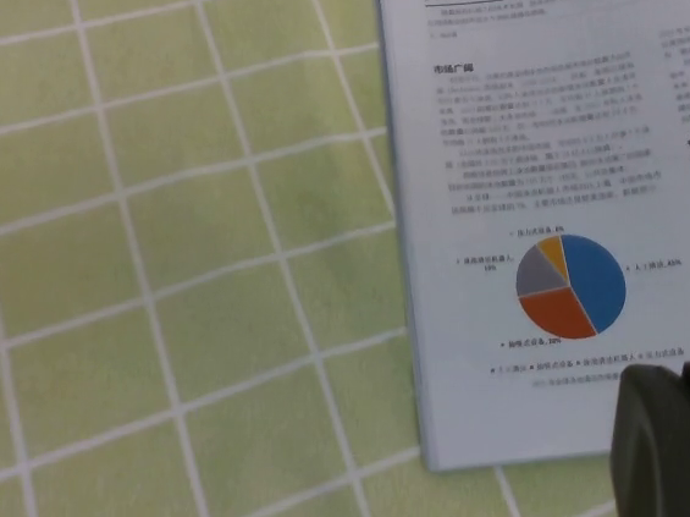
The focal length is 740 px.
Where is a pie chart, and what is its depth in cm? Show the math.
Pixel: (570, 287)
Edge pixels: (517, 286), (625, 286)
Apparent size = 625 − 517 = 108 px
True size ≈ 4.6 cm
Depth = focal length × true size ÷ apparent size = 740 × 4.6 ÷ 108 = 31.5 cm
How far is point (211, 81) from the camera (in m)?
0.331
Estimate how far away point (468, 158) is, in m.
0.328
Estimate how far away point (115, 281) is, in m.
0.284
